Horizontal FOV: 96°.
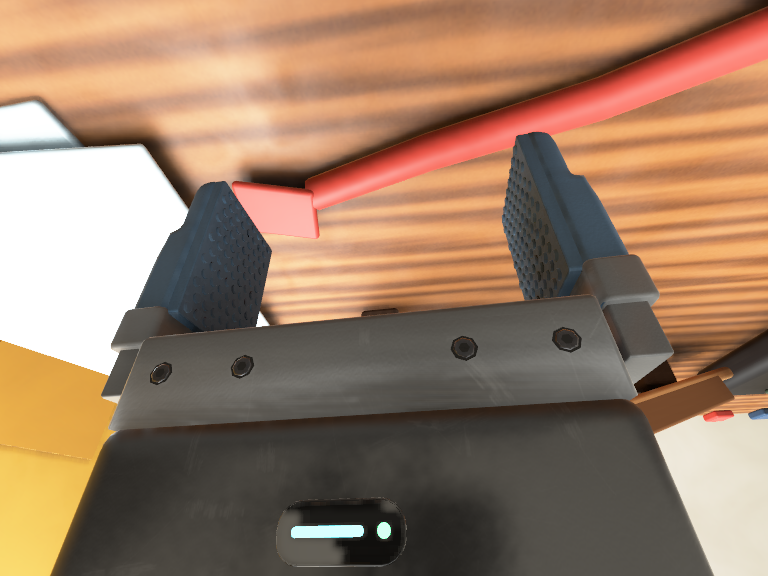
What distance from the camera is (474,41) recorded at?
141 mm

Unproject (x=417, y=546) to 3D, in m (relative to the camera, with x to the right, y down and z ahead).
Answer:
(0.005, 0.036, 0.048)

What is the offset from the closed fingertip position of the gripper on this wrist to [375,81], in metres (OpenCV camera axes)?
(0.000, -0.060, 0.026)

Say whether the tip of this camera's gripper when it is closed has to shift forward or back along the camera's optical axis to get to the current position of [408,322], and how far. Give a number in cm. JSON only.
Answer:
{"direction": "back", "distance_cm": 5.9}

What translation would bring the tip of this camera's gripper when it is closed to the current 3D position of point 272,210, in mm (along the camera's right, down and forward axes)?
(-59, -12, 67)

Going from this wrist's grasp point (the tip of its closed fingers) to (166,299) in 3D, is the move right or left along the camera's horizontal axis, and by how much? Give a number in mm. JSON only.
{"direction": "left", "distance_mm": 53}

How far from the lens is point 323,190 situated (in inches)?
7.21

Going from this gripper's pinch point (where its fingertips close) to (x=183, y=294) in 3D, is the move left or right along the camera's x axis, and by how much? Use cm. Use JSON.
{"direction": "left", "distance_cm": 4.9}

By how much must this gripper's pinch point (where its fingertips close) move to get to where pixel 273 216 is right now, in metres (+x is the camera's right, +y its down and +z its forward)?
(-0.059, -0.009, 0.071)

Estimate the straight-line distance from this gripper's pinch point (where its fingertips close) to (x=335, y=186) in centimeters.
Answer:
6.1

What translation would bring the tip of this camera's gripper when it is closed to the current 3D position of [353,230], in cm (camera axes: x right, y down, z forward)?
(-1.7, -0.7, 10.4)

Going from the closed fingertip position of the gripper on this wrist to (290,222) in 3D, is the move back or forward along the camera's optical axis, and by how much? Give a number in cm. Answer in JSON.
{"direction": "forward", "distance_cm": 7.3}

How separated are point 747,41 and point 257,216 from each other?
0.736 ft

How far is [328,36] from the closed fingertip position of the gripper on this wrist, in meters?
0.07

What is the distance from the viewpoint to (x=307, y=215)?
0.20 m

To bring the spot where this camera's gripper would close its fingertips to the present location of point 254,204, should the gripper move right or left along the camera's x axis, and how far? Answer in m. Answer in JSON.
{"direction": "left", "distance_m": 0.068}

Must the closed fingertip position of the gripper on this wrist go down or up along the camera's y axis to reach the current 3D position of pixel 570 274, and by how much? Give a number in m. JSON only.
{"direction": "down", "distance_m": 0.029}

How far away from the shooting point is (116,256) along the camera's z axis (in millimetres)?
229
